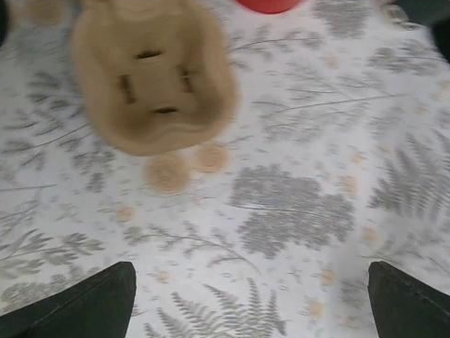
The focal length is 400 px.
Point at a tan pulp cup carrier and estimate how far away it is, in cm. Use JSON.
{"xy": [152, 75], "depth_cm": 31.2}
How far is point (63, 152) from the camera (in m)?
0.331
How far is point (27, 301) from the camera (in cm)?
33.5
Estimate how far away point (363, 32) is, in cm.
39.2
